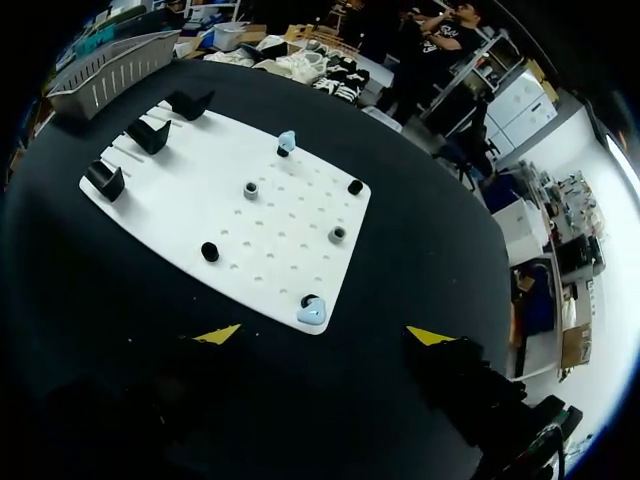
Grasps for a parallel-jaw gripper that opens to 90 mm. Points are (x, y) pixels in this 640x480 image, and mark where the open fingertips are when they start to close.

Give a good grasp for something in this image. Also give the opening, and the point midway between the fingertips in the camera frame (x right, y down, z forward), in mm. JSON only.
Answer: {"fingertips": [[289, 294], [318, 336]], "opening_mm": 36, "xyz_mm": [-14, 45, 141]}

